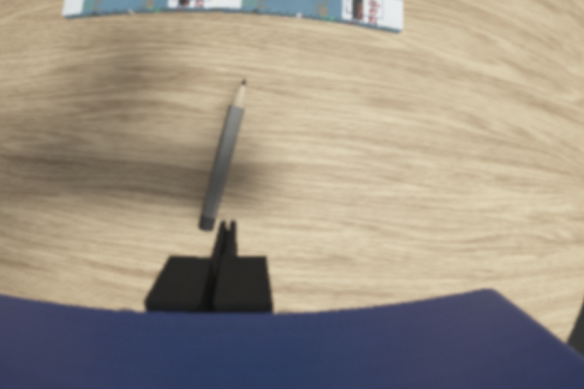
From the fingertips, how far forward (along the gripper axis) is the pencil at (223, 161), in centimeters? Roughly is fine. 5
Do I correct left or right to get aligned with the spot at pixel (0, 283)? left
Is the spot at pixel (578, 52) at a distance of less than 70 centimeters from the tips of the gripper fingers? Yep.
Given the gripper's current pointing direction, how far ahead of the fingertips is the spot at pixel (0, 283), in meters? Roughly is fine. 0.06
